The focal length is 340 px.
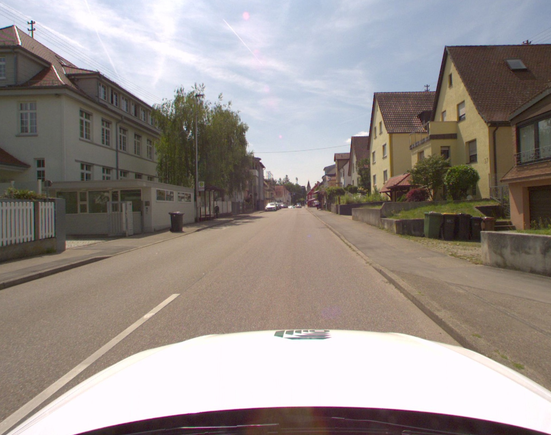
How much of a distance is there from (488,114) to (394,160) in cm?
1579

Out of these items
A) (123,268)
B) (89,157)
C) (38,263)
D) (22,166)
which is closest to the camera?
(123,268)

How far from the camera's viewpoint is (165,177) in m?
28.4

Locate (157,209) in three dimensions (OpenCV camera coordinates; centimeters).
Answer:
(-660, -49, 1968)

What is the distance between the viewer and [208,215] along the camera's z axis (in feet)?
97.5

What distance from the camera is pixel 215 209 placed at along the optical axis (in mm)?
32172

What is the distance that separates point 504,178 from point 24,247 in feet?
57.5

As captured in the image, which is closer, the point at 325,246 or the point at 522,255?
the point at 522,255

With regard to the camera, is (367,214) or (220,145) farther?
(220,145)

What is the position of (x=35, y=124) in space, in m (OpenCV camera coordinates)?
(-15.62, -6.04, 23.00)

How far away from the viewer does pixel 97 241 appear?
15.3m

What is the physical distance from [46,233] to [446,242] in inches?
512

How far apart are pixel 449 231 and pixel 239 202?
116ft

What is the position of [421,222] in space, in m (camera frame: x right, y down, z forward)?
(6.15, 0.21, 13.86)

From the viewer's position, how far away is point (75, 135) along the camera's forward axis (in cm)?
2183

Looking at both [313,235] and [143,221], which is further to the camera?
[143,221]

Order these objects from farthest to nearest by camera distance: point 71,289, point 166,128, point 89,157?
point 166,128
point 89,157
point 71,289

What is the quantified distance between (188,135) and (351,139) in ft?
103

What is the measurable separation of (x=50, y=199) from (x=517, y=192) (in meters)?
17.5

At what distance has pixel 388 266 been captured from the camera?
691 cm

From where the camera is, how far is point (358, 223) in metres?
18.9

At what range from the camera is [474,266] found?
6.47 metres

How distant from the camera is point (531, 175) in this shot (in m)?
12.1
